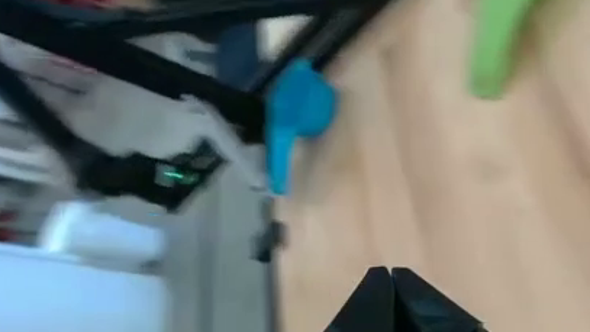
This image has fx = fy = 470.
Would you say point (473, 93) sits under 20 cm away from the camera? Reply YES or NO. NO
Would you say point (458, 113) sits under 30 cm away from the camera? Reply YES or NO. NO
Would you say point (239, 325) sits under 400 cm away from the camera? Reply YES or NO. YES
Would you say point (542, 234) sits under 60 cm away from the camera? Reply YES or NO. YES
Would you say point (22, 18) sits under 20 cm away from the camera? Reply YES or NO. NO
Would you say point (544, 315) sits under 49 cm away from the camera? Reply YES or NO. YES
Judging from the image, how far is point (223, 316) from point (544, 315)? Round it. 222 cm
Depth estimate for point (223, 316), please. Round it. 232 cm
